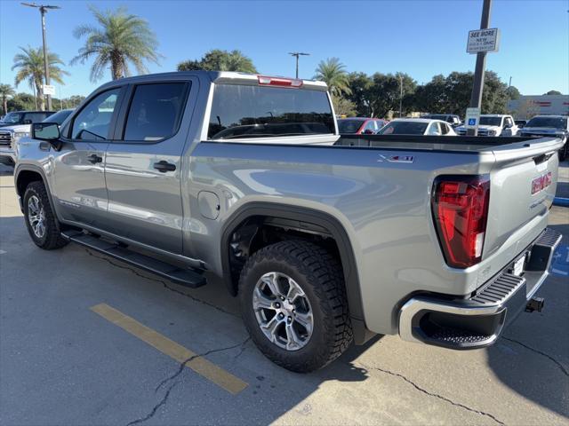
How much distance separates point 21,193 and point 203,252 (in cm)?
356

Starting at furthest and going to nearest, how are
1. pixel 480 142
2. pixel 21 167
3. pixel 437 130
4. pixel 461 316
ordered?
pixel 437 130 → pixel 21 167 → pixel 480 142 → pixel 461 316

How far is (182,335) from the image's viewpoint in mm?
3455

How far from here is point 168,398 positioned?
8.80 ft

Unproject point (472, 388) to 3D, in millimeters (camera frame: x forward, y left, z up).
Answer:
(2820, -1198, -1118)

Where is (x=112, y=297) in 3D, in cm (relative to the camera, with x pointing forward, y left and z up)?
(412, 160, -79)

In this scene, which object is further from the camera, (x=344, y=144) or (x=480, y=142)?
(x=344, y=144)

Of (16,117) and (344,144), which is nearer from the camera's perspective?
(344,144)

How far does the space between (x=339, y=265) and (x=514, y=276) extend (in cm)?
105

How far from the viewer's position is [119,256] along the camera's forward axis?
13.2ft

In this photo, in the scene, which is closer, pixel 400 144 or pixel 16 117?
pixel 400 144

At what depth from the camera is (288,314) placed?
2.90 m

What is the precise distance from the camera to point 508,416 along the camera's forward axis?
255 centimetres

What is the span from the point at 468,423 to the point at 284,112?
2.78 m

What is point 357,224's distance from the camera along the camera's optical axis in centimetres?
242

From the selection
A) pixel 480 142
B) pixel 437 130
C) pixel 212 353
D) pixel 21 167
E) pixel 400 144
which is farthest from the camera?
pixel 437 130

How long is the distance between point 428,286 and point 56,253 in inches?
185

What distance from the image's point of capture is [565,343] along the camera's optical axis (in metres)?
3.35

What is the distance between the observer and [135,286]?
4398 millimetres

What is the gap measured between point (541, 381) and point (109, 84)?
4.26 metres

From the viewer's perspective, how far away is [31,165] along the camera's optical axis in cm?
510

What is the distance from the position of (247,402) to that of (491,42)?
8.84 m

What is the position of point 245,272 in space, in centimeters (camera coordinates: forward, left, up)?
(305, 27, -41)
